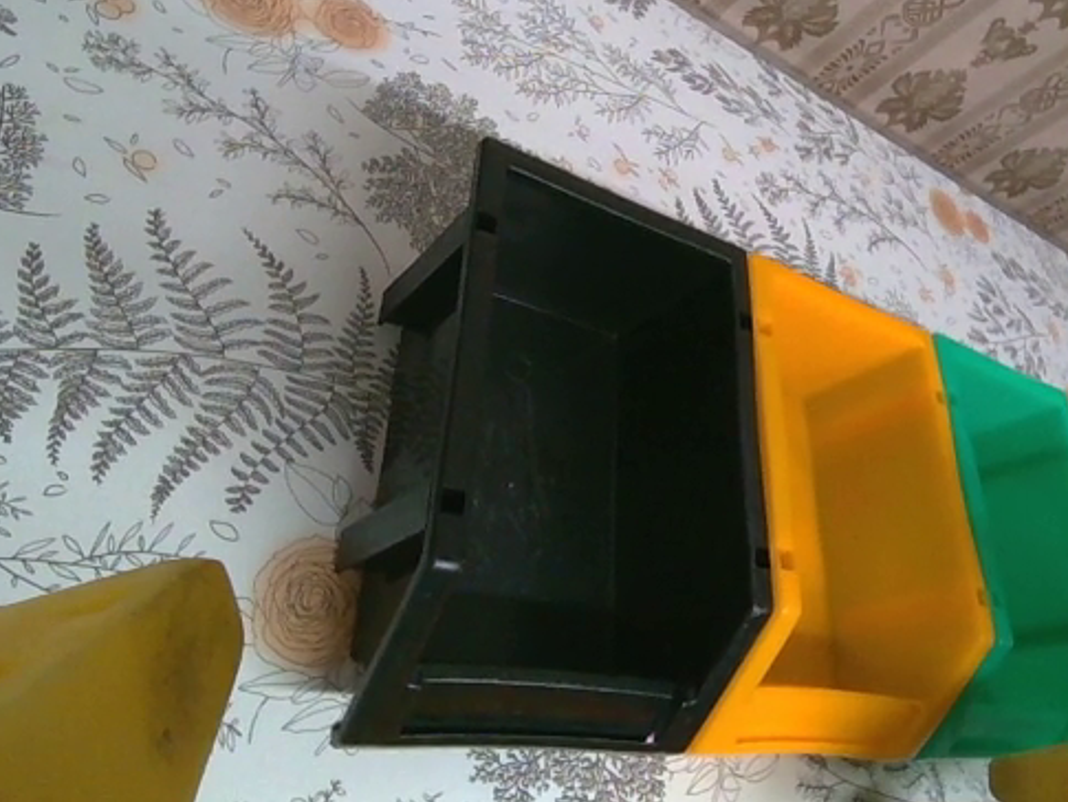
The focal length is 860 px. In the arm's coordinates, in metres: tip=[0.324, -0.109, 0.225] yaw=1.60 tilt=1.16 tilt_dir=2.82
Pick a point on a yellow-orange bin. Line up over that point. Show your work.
Yellow-orange bin: at (875, 635)
Going straight down, the gripper lands at: (187, 745)
Offset right in the image ≈ 0.261 m
Offset up in the image ≈ 0.052 m
Image right, in the arm's axes = (cos(yaw), sin(yaw)) = (cos(1.60), sin(1.60)) = (-0.029, 1.000)
Image up, in the arm's axes = (-sin(yaw), cos(yaw)) = (-1.000, -0.029)
Move = offset right × image right + offset up × image up = 0.261 × (-0.029, 1.000) + 0.052 × (-1.000, -0.029) = (-0.060, 0.259) m
Goal = tip + move = (0.324, -0.109) + (-0.060, 0.259) = (0.264, 0.150) m
Distance to move = √((-0.060)² + 0.259²) = 0.266 m
Lined up before moving (within 0.02 m)? 0.266 ≥ 0.02, so no
